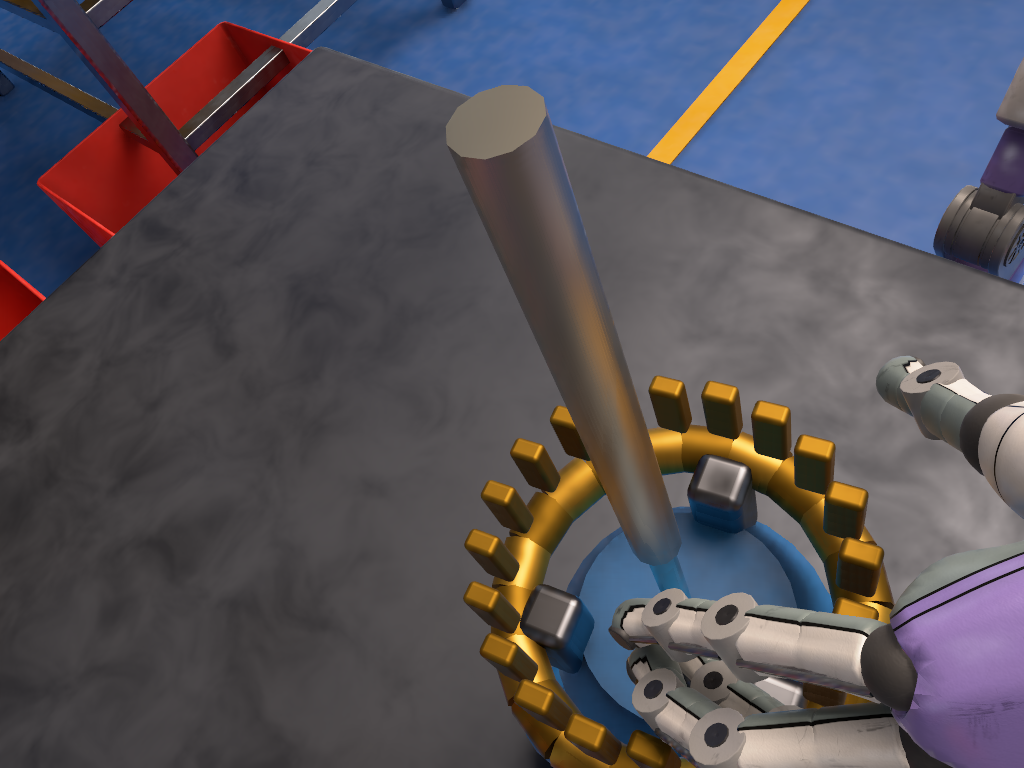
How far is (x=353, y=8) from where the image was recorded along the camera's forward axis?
8.254ft

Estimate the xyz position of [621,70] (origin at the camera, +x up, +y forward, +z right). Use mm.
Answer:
(756, 2013, 264)

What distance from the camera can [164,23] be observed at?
2.81 metres

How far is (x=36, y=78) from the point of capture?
2291 mm

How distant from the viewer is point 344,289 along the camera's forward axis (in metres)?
0.72

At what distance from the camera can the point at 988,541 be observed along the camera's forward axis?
46.9 cm

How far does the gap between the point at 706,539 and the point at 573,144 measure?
1.604 feet

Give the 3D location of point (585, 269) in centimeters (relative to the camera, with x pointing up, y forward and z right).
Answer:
(2.0, 14.7, 1.3)

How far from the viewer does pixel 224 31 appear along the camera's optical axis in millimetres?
2132

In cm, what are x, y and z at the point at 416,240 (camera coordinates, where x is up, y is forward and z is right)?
(12.6, 73.1, -8.4)

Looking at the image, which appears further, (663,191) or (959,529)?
(663,191)

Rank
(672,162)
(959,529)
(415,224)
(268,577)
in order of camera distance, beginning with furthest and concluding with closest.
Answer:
1. (672,162)
2. (415,224)
3. (268,577)
4. (959,529)

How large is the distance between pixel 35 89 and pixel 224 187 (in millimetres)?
2500

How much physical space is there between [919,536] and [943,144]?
1.41 m

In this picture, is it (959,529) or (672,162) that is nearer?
(959,529)

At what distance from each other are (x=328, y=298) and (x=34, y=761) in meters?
0.40

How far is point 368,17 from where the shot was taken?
2.46m

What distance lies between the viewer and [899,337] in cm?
55.1

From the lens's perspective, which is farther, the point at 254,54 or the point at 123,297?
the point at 254,54

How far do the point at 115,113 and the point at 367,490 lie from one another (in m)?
1.81

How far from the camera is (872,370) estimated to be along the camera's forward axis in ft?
1.78

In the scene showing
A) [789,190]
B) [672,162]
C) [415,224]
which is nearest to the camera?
[415,224]

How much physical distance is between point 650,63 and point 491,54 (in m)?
0.45
